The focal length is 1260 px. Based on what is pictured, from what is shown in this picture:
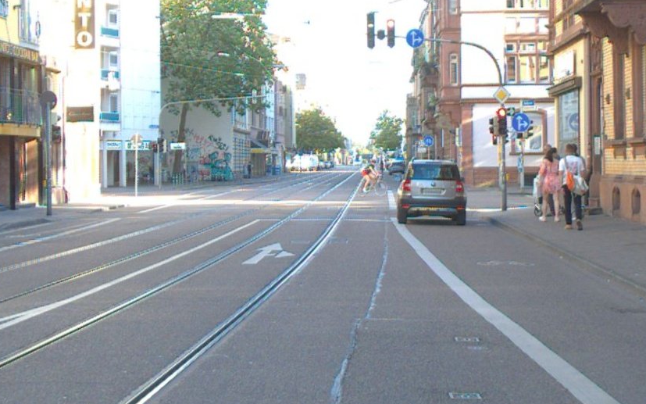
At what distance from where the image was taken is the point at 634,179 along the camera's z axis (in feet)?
91.3

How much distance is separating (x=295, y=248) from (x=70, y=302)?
767 centimetres

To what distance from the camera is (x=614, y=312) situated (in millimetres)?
13495

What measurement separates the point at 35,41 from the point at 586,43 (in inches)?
808

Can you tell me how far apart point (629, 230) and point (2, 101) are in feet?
84.6

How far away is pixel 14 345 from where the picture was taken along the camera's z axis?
12.1 metres

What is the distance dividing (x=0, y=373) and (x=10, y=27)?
33.4 meters

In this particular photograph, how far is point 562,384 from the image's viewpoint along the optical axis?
30.5 ft

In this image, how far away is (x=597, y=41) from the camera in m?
32.3

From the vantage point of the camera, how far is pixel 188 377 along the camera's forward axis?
33.5 feet

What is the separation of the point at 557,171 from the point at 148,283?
49.3ft

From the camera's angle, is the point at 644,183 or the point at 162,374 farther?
the point at 644,183

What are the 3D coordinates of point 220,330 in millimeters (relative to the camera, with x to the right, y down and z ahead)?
(-1027, 1220, 12747)

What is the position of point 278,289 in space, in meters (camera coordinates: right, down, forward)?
(-0.58, 1.08, 16.46)

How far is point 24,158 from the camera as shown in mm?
46053

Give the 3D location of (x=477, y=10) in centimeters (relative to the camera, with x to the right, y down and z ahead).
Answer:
(898, -1055, 7260)

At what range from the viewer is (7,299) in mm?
16385

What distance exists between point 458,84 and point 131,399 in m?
66.3

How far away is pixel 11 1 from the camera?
42312 millimetres
